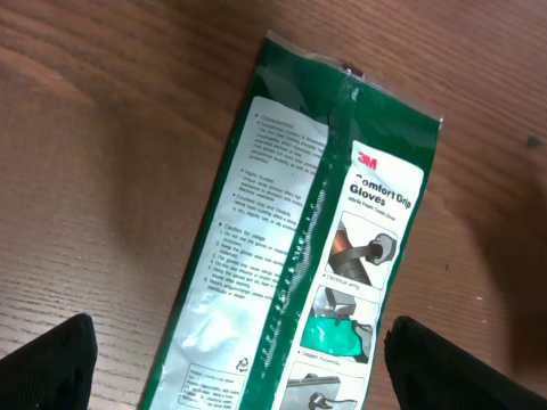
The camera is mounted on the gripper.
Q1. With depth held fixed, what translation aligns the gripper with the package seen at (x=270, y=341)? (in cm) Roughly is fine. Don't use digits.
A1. Two centimetres to the right and nine centimetres down

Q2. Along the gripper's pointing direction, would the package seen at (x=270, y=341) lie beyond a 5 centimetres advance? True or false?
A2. True

